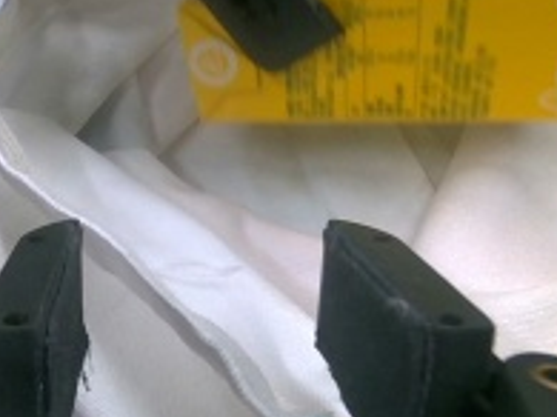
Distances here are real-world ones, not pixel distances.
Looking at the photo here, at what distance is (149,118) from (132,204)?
0.242ft

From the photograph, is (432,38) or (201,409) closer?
(201,409)

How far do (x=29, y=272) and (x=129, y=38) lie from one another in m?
0.167

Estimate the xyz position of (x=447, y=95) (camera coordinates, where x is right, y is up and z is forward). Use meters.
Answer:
(0.044, 0.031, 0.184)

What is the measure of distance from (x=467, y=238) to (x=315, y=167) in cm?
5.4

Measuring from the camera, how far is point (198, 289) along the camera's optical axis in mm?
141

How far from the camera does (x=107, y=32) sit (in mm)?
222

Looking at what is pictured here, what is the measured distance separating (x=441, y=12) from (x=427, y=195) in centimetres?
5.8

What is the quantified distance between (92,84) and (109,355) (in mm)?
109

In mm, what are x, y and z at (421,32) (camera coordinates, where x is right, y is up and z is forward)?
(35, 45, 173)

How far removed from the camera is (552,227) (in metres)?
0.187

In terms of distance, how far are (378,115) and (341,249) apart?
100 mm

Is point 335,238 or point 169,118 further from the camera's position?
point 169,118

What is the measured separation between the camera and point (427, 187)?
0.680 feet

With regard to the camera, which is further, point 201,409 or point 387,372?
point 201,409

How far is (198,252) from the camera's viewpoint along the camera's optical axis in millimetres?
150

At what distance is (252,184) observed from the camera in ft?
0.694

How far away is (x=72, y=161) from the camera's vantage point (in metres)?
0.169

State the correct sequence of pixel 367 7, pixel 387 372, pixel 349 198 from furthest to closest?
1. pixel 349 198
2. pixel 367 7
3. pixel 387 372

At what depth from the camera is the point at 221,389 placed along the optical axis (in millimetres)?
138

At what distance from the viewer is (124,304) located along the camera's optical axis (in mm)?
150

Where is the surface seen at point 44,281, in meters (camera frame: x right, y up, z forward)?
(-0.030, -0.009, 0.075)

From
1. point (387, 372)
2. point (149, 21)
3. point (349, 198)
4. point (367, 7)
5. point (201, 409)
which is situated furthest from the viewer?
point (149, 21)
